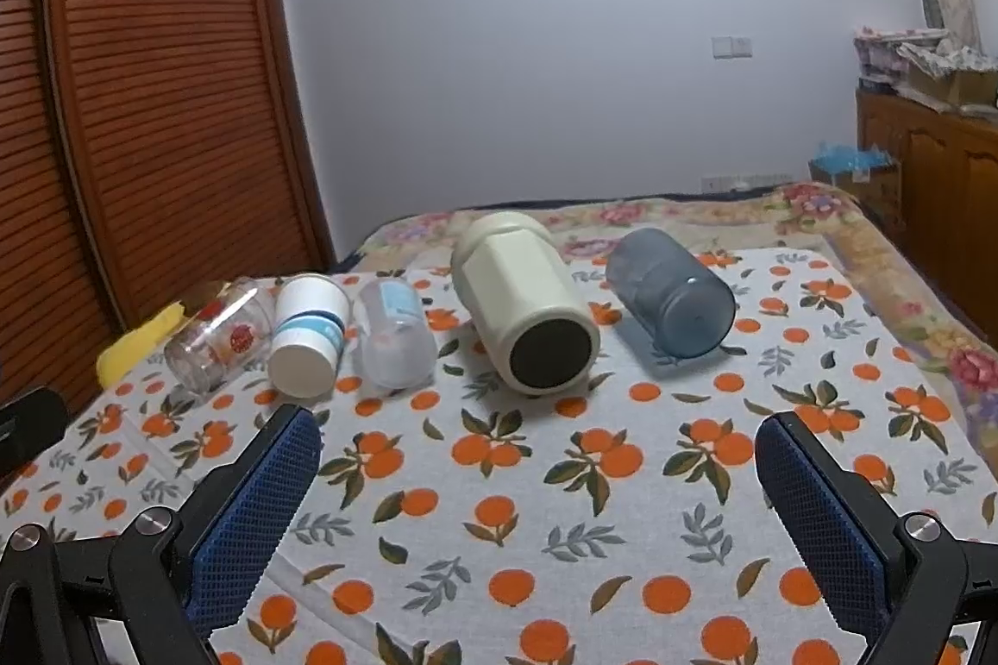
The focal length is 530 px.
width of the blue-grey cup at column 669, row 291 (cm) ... 6.2
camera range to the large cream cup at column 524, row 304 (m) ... 0.324
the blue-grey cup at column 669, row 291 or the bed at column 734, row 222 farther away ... bed
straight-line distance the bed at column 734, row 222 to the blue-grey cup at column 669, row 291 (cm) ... 108.4
